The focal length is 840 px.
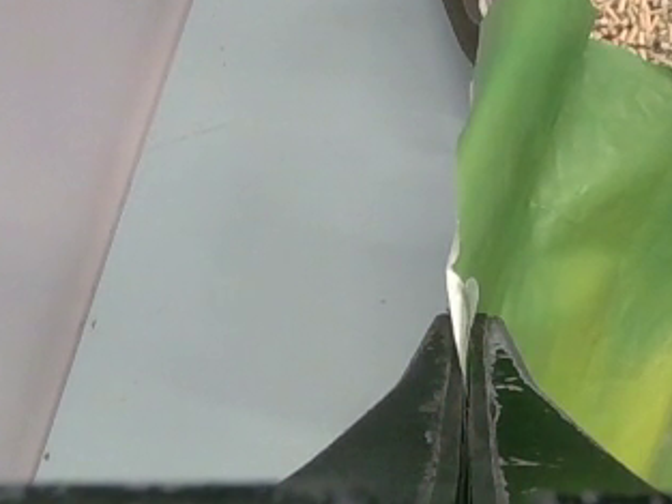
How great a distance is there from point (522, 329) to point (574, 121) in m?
0.046

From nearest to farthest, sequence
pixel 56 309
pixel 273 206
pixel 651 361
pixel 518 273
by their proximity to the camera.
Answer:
1. pixel 518 273
2. pixel 651 361
3. pixel 273 206
4. pixel 56 309

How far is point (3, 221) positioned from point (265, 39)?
0.211m

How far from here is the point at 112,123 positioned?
0.634 meters

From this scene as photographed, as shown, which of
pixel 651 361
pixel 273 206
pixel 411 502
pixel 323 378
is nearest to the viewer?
pixel 411 502

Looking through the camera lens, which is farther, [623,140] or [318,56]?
[318,56]

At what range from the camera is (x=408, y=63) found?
1.746 ft

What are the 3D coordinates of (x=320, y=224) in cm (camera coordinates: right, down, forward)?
(-0.8, -1.8, 53.8)

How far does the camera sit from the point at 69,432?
0.609 m

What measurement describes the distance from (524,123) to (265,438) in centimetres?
39.4

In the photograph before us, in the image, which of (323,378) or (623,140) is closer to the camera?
(623,140)

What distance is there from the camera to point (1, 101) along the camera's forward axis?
56.9 cm

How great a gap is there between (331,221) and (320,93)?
93 millimetres

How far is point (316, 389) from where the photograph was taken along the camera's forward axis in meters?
0.508

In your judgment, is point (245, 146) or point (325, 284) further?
point (245, 146)

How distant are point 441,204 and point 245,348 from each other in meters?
0.155

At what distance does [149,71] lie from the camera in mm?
652

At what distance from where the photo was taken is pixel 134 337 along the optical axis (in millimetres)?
599

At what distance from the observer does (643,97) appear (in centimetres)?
17.9

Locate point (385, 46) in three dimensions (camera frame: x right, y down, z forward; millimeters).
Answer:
(33, -135, 546)

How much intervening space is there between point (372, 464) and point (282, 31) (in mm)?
548

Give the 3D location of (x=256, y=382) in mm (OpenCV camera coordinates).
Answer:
(-46, 80, 533)

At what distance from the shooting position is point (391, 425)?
3.72 inches
